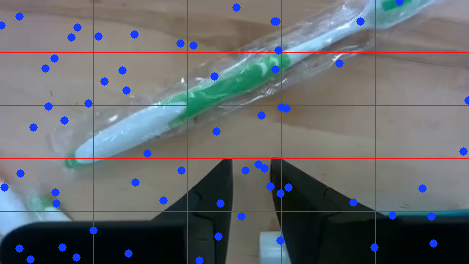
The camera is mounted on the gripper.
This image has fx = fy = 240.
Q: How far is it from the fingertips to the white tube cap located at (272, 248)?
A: The distance separating the white tube cap located at (272, 248) from the fingertips is 0.037 meters.
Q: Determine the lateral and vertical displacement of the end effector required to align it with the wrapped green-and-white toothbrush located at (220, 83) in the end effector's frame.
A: Aligning the claw with the wrapped green-and-white toothbrush located at (220, 83) in the gripper frame takes 0.016 meters to the left and 0.038 meters up.
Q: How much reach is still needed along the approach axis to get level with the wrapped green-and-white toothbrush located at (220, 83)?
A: The approach-axis offset between the TCP and the wrapped green-and-white toothbrush located at (220, 83) is 0.011 meters.
